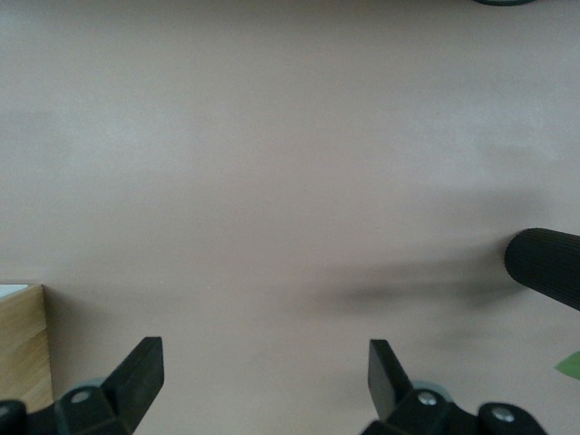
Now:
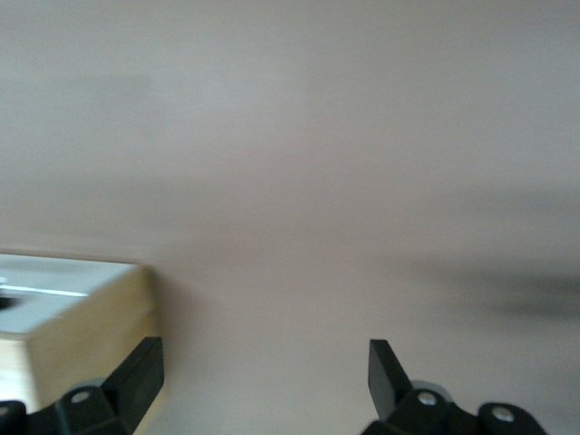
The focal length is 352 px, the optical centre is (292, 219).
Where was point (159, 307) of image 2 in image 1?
[51, 328]
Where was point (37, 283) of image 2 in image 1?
out of view
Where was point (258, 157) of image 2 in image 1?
[150, 183]
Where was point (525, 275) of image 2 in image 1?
[359, 268]
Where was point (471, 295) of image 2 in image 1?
[324, 287]
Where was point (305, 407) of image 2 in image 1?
[198, 408]
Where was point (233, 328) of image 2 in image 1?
[128, 339]
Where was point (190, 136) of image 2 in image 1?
[88, 165]
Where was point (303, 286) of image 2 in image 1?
[191, 293]
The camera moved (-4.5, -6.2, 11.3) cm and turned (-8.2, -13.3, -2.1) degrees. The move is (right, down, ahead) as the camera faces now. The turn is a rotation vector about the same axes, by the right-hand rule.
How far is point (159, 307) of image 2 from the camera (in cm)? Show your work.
Match in image 1: (51, 328)
Lens distortion: small
With the camera's turn undone = (51, 328) rotated by (8.2, 13.3, 2.1) degrees = (159, 259)
Disparity in y = 259 − 307 = -48 px
Pixels from centre = 259 − 219 = 40 px
Depth = (focal length × move down − pixels from centre × move ahead) / disparity = (352 × (-6.2) − 40 × 11.3) / (-48) = (-2182.4 − 452) / (-48) = -2634.4 / (-48) = 54.9 cm
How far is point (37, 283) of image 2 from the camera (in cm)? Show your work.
Match in image 1: out of view, so can't triangulate
Depth by eye ≈ 46.9 cm
